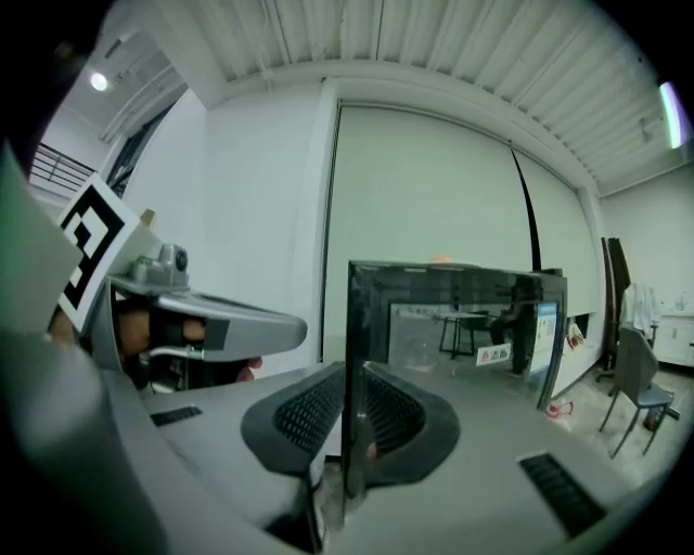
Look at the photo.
Which has the larger depth value, the surface at x=393, y=178 or the surface at x=230, y=337? Return JSON.
=> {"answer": "surface at x=393, y=178"}
In this image, is the surface at x=299, y=224 over 390 millimeters away from the camera? Return JSON.
=> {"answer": true}
Can you tell how far the surface at x=409, y=152 is from the camera? Use mm. Return JSON.
=> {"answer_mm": 939}
Tell me the distance from the camera to the surface at x=225, y=273. Use mm. Return JSON.
=> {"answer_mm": 649}
Depth estimate for the surface at x=329, y=152, please. Use mm. Return JSON.
=> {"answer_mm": 823}
